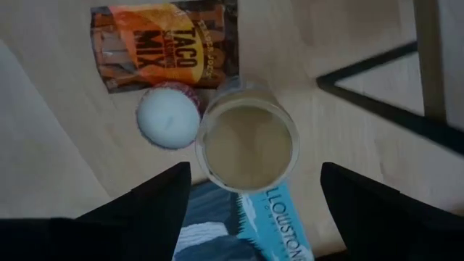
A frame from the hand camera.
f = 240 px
Operator: Calculate the gripper-frame translation, excluding approach, that aligns the gripper with the tan cylindrical jar at (249,145). Use a full sentence.
Robot: Lining the jaws up with the tan cylindrical jar at (249,145) requires a translation of 0.002 metres to the left and 0.002 metres up.
Operator: In the approach direction, what's the distance between the fingertips and the white round disc at (169,115)? Use a full sentence.
Robot: Along the tool axis, the white round disc at (169,115) sits beyond the tool tip by 0.103 metres.
Operator: To center the gripper on the white round disc at (169,115), go left or right? Use a full sentence.
Robot: Compared with the jaws, the white round disc at (169,115) is off to the left.
Operator: By how much should the gripper move forward to bring its tips level with the tan cylindrical jar at (249,145)? Use a full sentence.
Robot: To be level with the tan cylindrical jar at (249,145), the gripper must still advance 0.026 metres.
Operator: How far sideways must you move the gripper to be aligned with the orange packet at (163,44)? Use a full sentence.
Robot: The horizontal offset in the image from the tool tip to the orange packet at (163,44) is 0.073 metres to the left.
